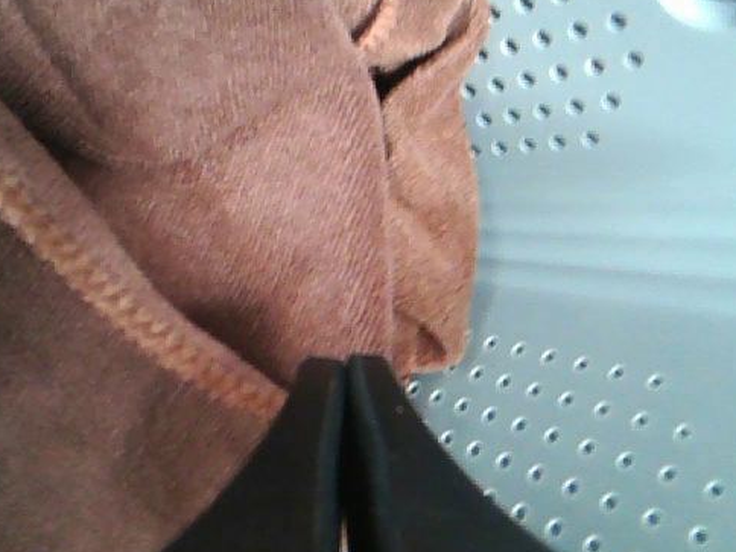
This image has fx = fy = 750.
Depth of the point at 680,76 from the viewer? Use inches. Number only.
6.7
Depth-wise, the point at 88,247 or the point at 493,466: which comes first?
point at 88,247
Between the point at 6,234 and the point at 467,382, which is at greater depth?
point at 467,382
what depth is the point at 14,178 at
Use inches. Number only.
4.4
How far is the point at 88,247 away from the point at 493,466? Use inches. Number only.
4.9
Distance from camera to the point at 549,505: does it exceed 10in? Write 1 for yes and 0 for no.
0
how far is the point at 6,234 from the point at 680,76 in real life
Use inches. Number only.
5.7
